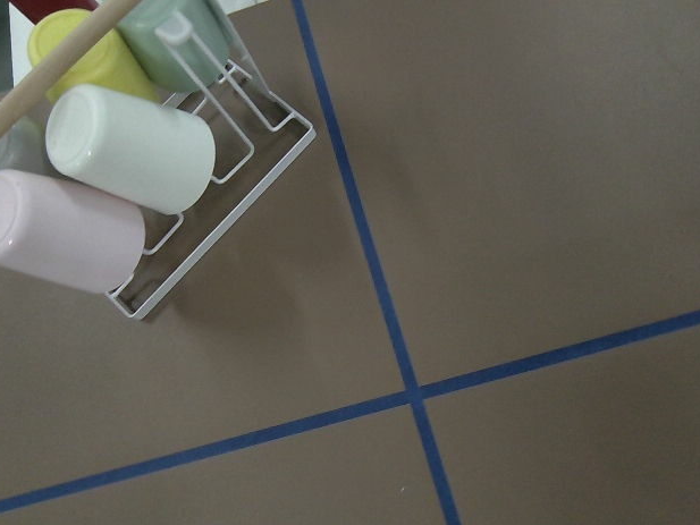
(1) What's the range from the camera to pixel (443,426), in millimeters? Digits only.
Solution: 384
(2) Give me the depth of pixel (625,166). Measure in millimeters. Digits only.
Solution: 409
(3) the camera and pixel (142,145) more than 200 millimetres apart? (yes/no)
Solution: yes
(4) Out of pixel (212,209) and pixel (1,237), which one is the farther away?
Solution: pixel (212,209)
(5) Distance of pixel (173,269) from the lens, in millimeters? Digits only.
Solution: 453
